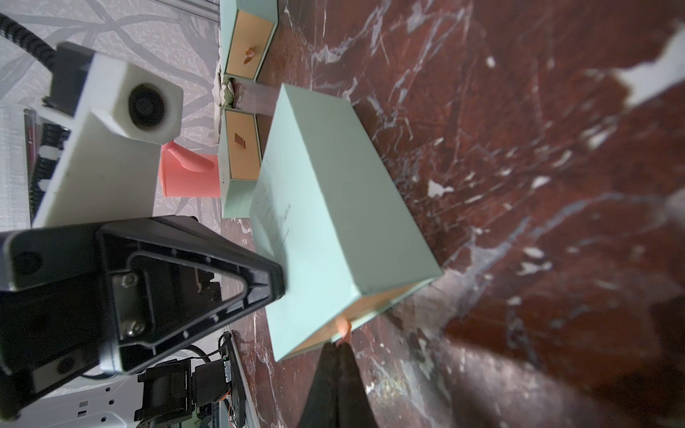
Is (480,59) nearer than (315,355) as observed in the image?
Yes

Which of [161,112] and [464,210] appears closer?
[464,210]

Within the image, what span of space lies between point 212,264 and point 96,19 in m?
0.789

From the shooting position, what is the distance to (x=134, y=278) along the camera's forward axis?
0.111 m

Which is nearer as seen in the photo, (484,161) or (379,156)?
(484,161)

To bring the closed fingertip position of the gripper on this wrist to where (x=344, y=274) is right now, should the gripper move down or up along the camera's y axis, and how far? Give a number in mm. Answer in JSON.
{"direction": "up", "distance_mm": 35}

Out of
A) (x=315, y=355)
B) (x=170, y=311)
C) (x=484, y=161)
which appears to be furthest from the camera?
(x=315, y=355)

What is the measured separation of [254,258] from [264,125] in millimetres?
189

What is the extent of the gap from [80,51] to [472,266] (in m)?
0.182

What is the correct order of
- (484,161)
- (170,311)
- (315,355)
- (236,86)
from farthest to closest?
(236,86)
(315,355)
(170,311)
(484,161)

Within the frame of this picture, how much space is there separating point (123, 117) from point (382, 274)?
0.433 ft

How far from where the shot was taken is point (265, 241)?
0.447 feet

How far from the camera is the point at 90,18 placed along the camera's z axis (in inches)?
21.41

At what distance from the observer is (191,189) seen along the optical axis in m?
0.522

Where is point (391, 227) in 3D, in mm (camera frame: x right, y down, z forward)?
(20, 4, 84)

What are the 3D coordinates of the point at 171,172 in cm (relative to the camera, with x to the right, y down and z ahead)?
(-33.2, -8.2, 49.0)

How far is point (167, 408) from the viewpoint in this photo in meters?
0.378

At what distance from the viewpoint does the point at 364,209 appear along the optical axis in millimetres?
83

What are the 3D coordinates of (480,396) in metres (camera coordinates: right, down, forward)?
(0.043, 0.050, 0.072)

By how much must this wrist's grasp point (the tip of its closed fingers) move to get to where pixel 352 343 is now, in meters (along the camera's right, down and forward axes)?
(0.009, 0.013, 0.033)

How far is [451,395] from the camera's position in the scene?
8.0cm

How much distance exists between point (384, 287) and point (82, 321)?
13.5cm

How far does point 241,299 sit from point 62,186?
0.309 ft

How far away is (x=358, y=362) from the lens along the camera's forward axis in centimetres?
12.4

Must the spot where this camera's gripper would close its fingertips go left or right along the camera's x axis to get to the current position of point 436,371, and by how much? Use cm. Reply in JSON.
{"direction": "right", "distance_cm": 3.5}

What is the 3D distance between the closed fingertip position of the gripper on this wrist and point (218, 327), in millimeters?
56

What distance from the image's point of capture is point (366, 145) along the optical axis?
0.107 metres
